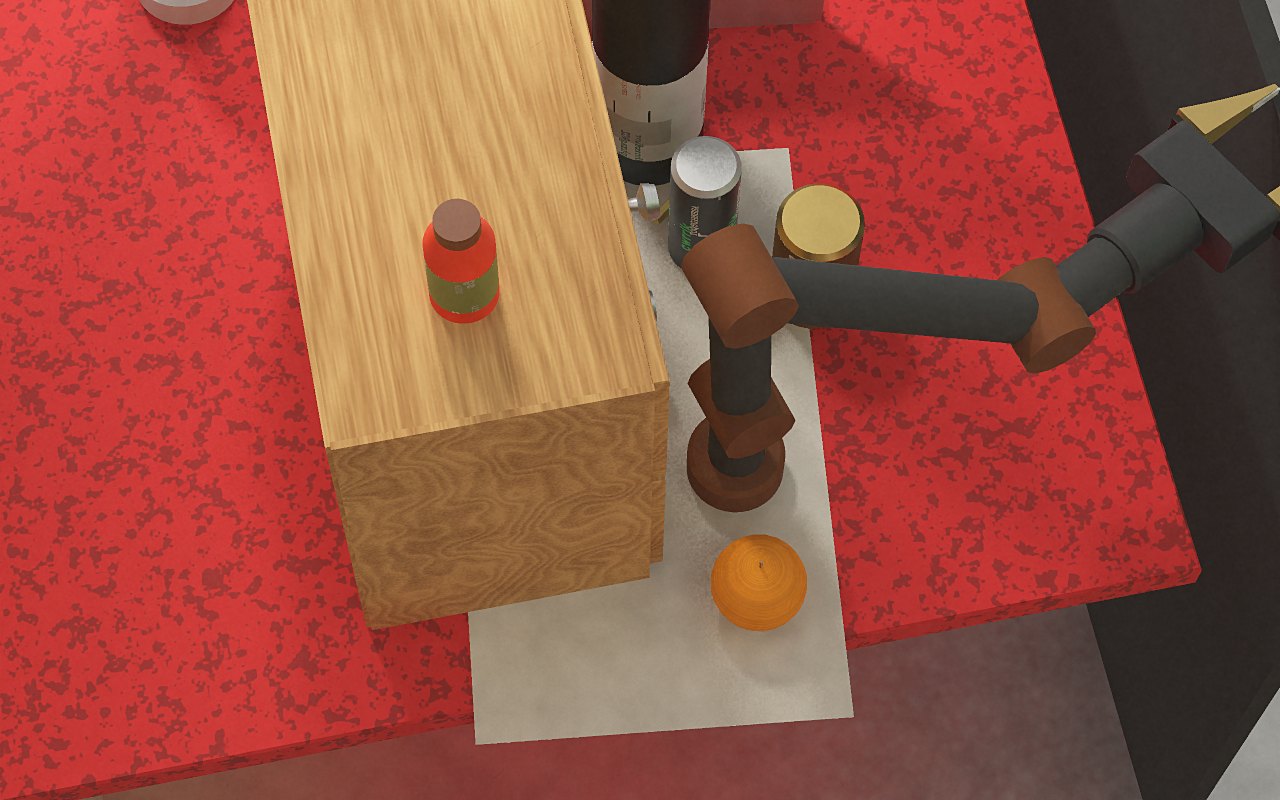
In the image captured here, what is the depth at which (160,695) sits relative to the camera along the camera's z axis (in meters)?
2.094

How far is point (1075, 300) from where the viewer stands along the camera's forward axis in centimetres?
200.0

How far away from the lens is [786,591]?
2.069 metres

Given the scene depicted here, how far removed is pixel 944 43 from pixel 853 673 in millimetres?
858

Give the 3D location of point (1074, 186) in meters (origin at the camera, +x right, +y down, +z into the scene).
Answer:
(0.346, -0.170, 2.276)

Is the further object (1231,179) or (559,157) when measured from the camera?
(1231,179)

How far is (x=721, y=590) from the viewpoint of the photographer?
207.8cm

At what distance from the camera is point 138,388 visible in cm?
219.7

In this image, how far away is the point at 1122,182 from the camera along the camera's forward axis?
2.565 m

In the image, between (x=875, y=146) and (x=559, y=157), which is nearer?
(x=559, y=157)

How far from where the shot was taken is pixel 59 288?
2.232 meters

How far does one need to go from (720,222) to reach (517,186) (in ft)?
1.000

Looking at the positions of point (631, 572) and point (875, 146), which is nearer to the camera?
point (631, 572)

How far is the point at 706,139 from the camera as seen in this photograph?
2137 millimetres

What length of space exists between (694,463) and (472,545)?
8.36 inches

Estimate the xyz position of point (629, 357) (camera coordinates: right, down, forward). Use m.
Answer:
(-0.007, -0.027, 1.840)

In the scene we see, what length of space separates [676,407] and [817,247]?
6.93 inches

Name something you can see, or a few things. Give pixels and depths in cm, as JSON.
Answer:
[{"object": "bottle", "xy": [461, 263], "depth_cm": 178.1}]
